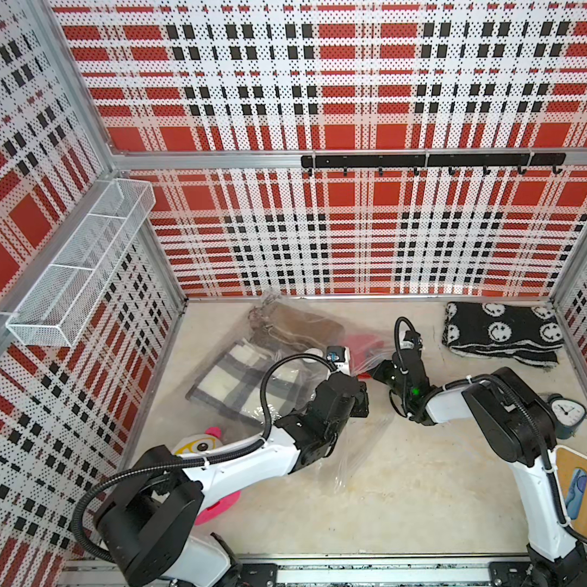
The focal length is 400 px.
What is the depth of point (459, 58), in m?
0.775
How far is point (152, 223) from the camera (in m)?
1.057
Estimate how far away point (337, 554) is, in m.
0.806
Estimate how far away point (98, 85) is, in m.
0.807
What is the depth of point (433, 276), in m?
1.247
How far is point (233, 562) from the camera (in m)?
0.647
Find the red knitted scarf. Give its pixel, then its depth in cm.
(357, 346), 90.4 cm
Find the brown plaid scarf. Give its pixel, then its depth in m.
(272, 322), 1.098 m
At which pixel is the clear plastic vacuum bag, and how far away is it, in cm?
(286, 350), 105.4 cm
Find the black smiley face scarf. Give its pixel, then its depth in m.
(532, 333), 1.077 m
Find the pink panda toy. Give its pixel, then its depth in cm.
(212, 437), 88.5 cm
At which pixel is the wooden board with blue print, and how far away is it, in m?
(585, 485), 0.818 m
